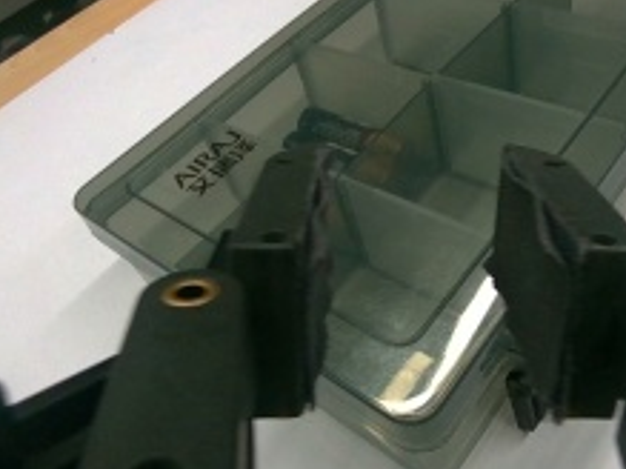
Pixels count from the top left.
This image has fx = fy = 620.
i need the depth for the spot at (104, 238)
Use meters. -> I'd say 0.195m.
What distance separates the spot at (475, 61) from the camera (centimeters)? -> The depth is 20.9cm.
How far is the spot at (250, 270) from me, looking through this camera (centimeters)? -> It's 8.1cm away.
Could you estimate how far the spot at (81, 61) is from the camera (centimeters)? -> Roughly 36.1cm from the viewpoint.
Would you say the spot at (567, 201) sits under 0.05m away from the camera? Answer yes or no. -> no
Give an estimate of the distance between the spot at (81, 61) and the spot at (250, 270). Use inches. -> About 12.7in.
